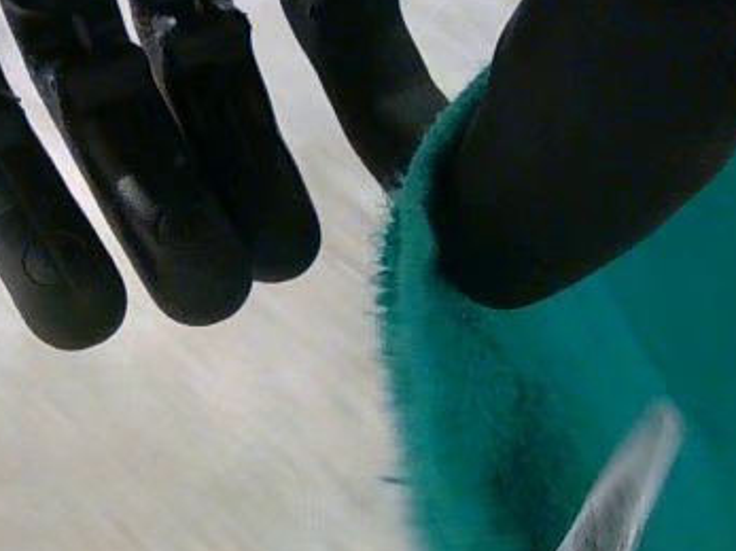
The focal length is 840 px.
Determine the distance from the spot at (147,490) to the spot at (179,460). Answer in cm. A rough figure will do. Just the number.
3
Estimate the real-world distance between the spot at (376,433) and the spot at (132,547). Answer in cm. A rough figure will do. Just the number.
18
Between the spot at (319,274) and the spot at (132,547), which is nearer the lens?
spot at (132,547)
